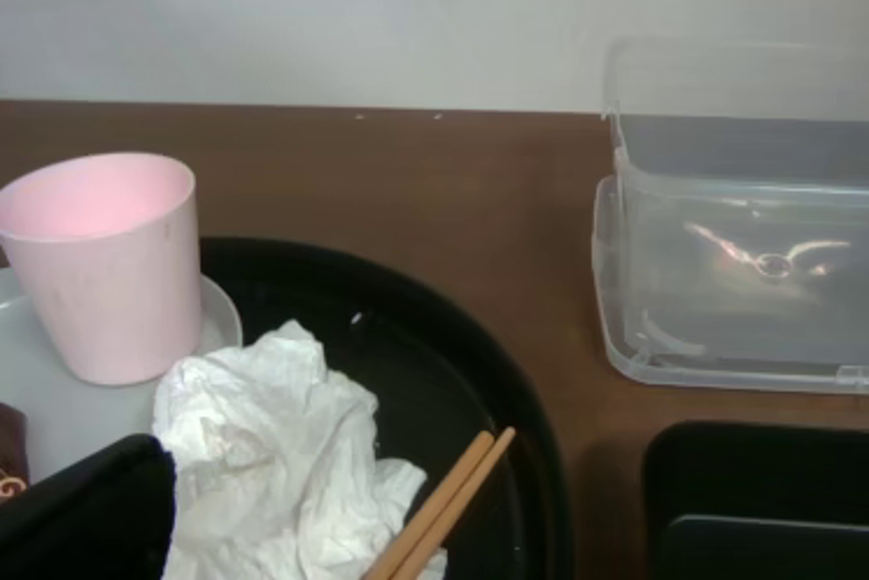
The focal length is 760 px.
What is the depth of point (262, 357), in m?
0.316
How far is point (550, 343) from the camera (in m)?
0.373
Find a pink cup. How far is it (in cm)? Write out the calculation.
Pixel: (112, 206)
Endpoints: (88, 157), (100, 383)
Span in pixels = √((100 − 88)² + (383 − 157)²) = 226 px
Actual span ≈ 10.0 cm
Depth = focal length × actual span / span in pixels = 760 × 10.0 / 226 = 33.6 cm
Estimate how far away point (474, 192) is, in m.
0.508
